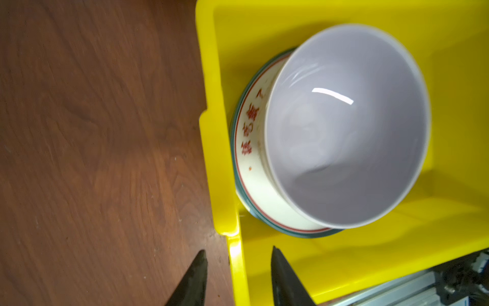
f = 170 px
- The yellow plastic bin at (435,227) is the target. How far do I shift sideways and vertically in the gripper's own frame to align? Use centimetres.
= right by 24.0 / down by 7.4
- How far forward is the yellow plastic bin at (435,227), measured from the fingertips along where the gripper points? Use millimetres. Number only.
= 87
